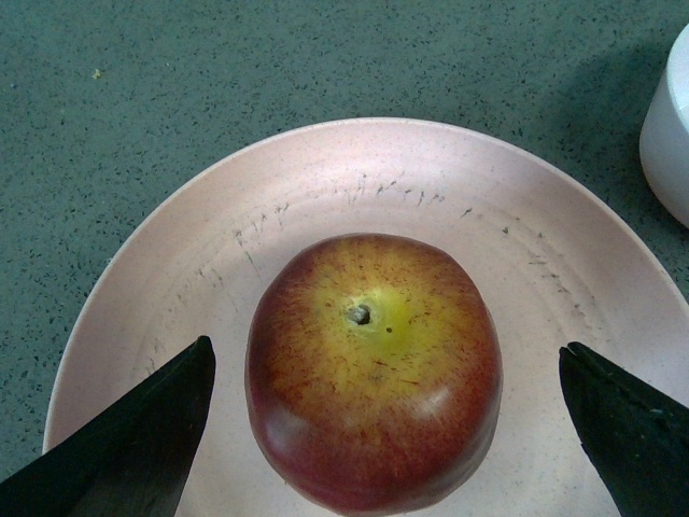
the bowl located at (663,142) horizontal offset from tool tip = Right: 11.8 centimeters.
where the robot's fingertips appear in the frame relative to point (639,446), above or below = Above.
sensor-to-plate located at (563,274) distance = 17.4 centimeters.
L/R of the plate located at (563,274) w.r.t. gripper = Right.
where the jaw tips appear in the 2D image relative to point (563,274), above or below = Below.
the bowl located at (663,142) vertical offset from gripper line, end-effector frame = Up: 2.7 centimeters.
